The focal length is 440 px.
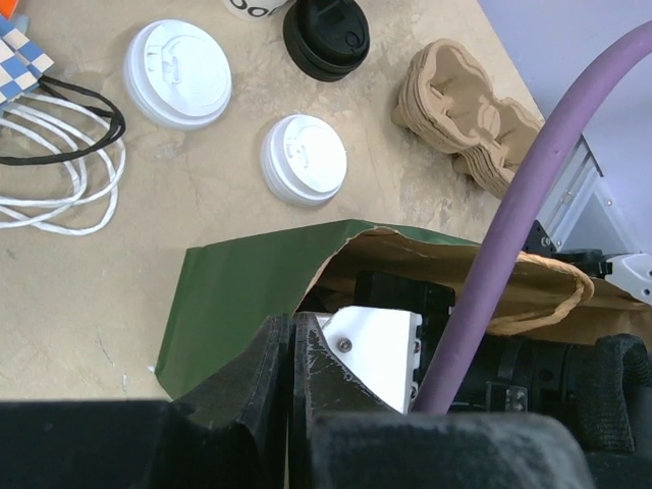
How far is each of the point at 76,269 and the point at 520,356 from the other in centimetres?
31.5

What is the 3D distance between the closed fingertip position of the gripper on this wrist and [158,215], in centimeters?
26.3

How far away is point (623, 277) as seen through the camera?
0.445 meters

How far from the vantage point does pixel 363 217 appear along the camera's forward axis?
0.482 m

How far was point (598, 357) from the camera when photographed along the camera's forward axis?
17.4 cm

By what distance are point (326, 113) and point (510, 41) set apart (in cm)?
38.6

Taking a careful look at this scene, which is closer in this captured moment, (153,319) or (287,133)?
(153,319)

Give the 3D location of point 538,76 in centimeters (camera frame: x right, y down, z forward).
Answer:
(32.9, -26.0, 68.3)

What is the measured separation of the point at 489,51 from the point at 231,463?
0.685 m

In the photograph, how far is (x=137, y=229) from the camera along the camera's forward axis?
0.360 metres

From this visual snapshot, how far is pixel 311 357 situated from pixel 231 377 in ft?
0.066

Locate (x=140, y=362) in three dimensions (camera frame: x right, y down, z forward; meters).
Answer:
(-0.153, 0.096, 0.353)

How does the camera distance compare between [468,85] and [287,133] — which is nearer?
[287,133]

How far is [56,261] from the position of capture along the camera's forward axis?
12.91 inches

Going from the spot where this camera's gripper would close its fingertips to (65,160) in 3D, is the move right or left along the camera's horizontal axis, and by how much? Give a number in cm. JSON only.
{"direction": "left", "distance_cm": 17.8}

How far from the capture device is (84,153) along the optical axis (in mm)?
316

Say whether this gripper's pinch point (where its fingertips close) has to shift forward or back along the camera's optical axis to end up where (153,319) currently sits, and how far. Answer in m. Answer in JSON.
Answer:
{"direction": "forward", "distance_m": 0.214}

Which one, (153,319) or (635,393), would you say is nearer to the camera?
(635,393)

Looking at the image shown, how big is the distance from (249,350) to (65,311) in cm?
28.9

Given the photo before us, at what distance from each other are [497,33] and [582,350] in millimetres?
628

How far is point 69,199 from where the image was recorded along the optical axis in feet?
1.059

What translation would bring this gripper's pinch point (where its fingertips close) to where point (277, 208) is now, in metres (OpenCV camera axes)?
(-0.037, -0.062, 0.282)

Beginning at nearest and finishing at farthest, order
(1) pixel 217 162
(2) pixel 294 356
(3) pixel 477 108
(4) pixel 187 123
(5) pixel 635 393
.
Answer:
1. (2) pixel 294 356
2. (5) pixel 635 393
3. (4) pixel 187 123
4. (1) pixel 217 162
5. (3) pixel 477 108

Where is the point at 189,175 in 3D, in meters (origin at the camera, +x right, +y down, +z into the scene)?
(-0.121, -0.061, 0.386)

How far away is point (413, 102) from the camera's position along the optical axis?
0.451 m

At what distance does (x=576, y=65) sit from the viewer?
639mm

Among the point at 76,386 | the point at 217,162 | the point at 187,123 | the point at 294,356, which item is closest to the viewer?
the point at 294,356
